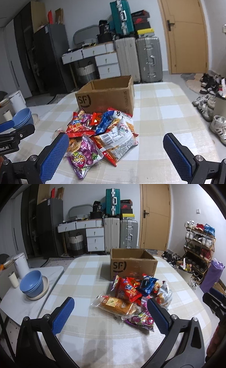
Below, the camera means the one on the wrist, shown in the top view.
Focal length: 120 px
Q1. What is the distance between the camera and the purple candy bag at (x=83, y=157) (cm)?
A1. 23.6 cm

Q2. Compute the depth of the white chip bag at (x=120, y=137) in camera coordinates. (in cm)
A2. 25.7 cm

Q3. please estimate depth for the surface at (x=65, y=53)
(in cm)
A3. 185.2 cm

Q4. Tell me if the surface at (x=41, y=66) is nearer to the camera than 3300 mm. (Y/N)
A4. Y

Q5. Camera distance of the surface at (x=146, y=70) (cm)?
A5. 173.2 cm

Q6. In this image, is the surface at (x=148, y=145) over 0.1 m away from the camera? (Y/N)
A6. Y

